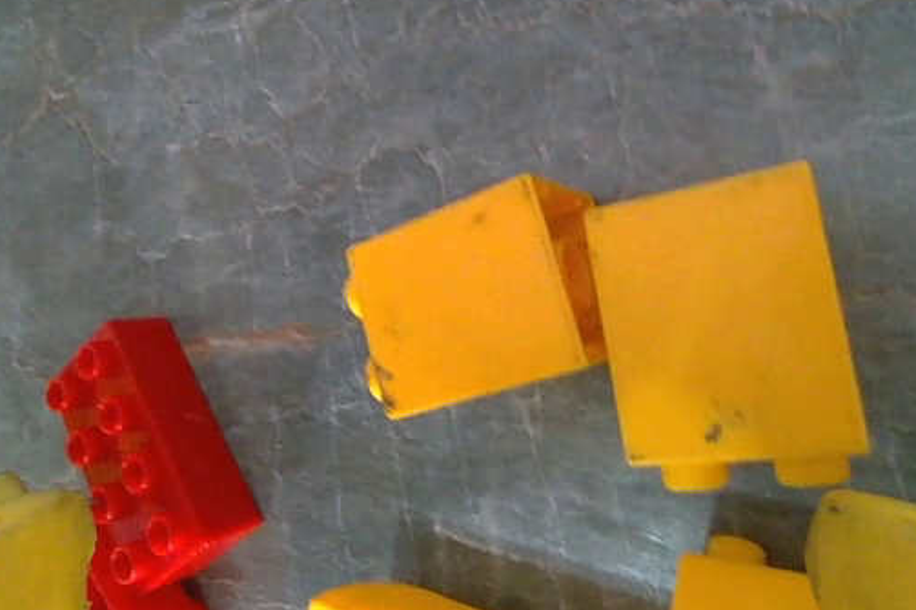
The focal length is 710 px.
Prompt: In image coordinates where y increases downward, which object has the bigger y value: the red lego at (170, 490) or the yellow lego at (716, 281)?
Response: the red lego

Prompt: An arrow in the image starts at the red lego at (170, 490) and ends at the yellow-orange lego at (472, 299). Ignoring vertical movement, which way does it point, right or left?
Response: right

Prompt: If I nudge the red lego at (170, 490) closer to the yellow lego at (716, 281), which way does it travel in the photo, left or right?
Response: right

Prompt: To list the yellow lego at (716, 281) after the yellow-orange lego at (472, 299) when naming things across the image from one edge to the other, which edge, right or left, do you begin at?
Response: left

Prompt: Would a camera move just long enough to touch the yellow lego at (716, 281) be too short to touch the red lego at (170, 490)?
Response: yes

Prompt: If the image is revealed gradually from the bottom up, which of the yellow lego at (716, 281) or the red lego at (170, 490) appears last?
Response: the yellow lego

